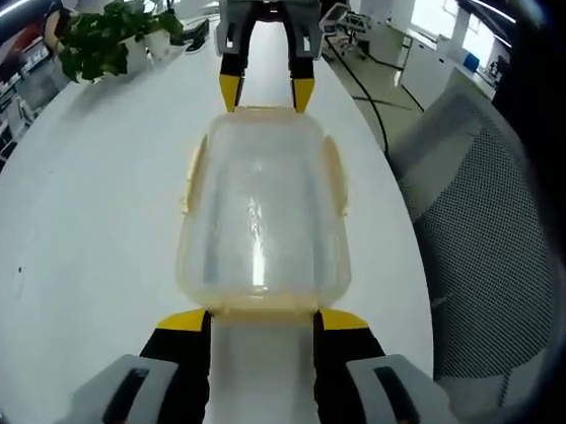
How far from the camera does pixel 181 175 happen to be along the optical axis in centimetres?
24.0

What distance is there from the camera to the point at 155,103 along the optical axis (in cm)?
32.9

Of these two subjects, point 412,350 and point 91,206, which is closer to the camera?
point 412,350

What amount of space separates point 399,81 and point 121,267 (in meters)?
3.264

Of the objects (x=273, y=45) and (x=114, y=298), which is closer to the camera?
(x=114, y=298)

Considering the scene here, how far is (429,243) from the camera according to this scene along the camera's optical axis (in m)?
0.234

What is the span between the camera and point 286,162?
0.240 meters

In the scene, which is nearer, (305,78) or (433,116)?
(305,78)

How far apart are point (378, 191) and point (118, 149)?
395 millimetres

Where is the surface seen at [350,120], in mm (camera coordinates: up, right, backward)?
(148, 111, -314)

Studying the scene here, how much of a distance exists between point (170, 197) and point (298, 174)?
0.149 meters

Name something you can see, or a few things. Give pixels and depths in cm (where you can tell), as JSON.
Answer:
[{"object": "white table", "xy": [85, 227]}, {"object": "container", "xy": [259, 217], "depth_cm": 20.4}]

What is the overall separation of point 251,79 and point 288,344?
1.440 feet

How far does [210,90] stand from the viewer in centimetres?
34.6

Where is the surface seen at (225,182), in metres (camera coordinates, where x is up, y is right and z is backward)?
(0.031, -0.060, -0.219)

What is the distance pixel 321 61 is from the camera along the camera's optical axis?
1.480ft

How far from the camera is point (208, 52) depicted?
0.482 m

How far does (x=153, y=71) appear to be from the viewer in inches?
16.86
